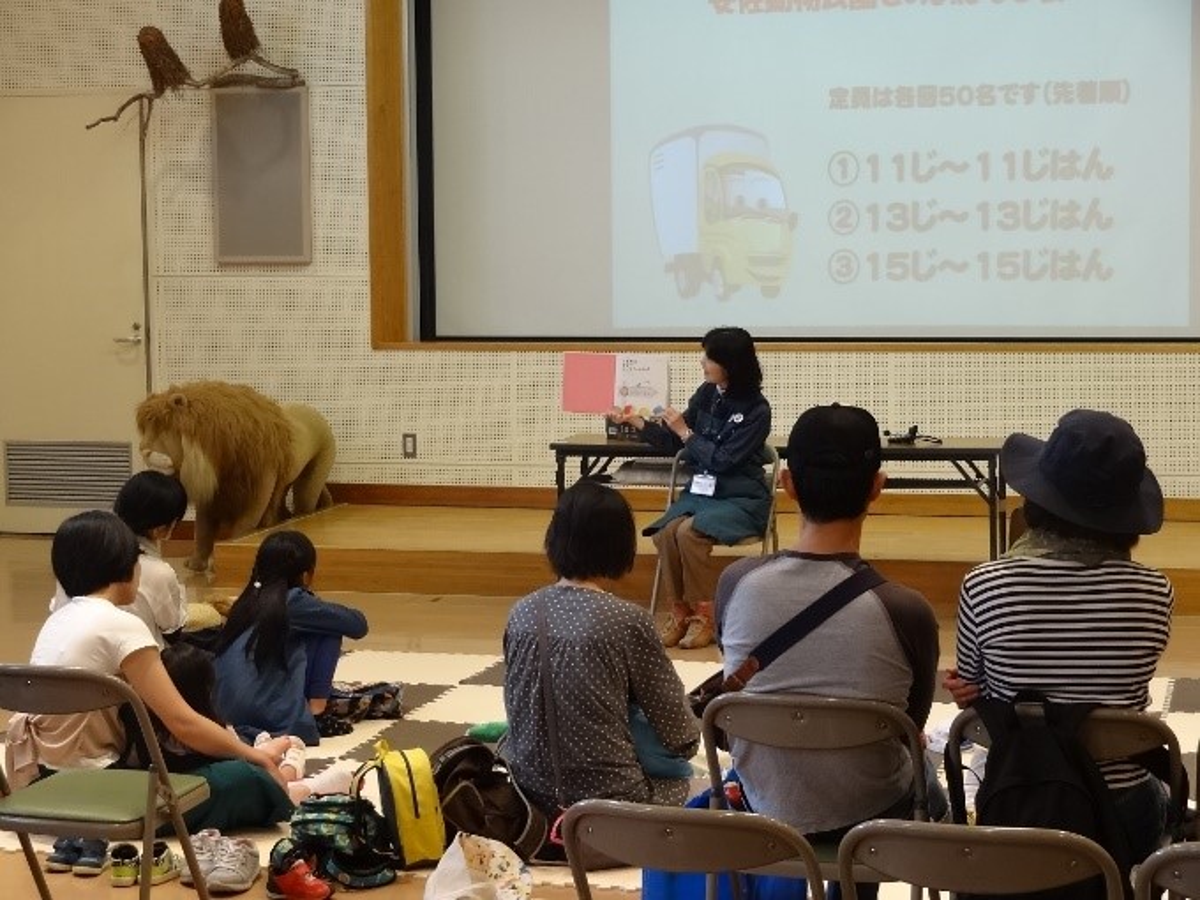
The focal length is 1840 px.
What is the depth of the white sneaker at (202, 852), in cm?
413.3
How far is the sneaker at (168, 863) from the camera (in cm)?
414.5
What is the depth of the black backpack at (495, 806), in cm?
407.4
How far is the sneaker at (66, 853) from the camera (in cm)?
424.6
